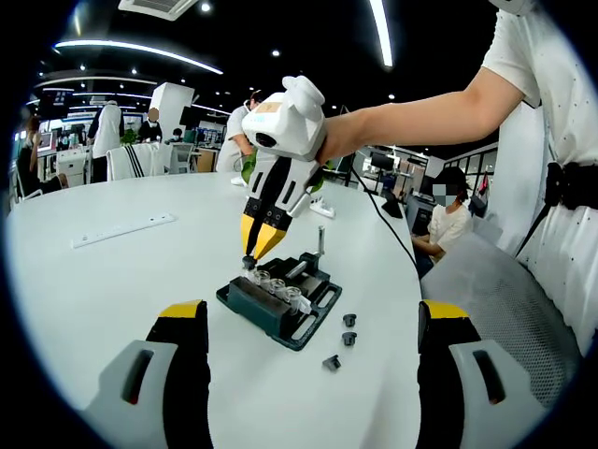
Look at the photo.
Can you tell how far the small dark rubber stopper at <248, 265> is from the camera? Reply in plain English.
The small dark rubber stopper at <248, 265> appears at a camera distance of 23 cm.
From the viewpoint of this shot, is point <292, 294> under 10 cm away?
No
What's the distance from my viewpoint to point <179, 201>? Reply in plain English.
From the lens, point <179, 201> is about 54 cm away.
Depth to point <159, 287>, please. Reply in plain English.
Point <159, 287> sits 21 cm from the camera.
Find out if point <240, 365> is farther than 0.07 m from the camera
Yes
